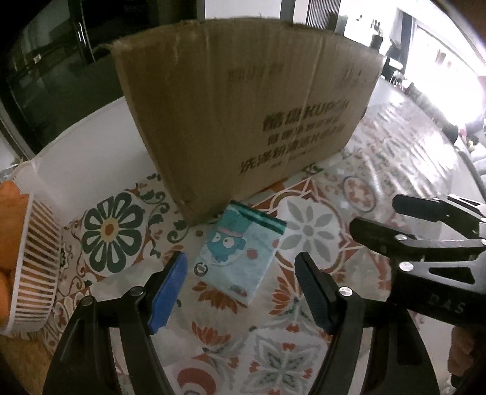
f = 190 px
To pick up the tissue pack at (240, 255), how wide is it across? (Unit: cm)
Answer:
5.3
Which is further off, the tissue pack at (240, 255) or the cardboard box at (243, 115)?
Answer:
tissue pack
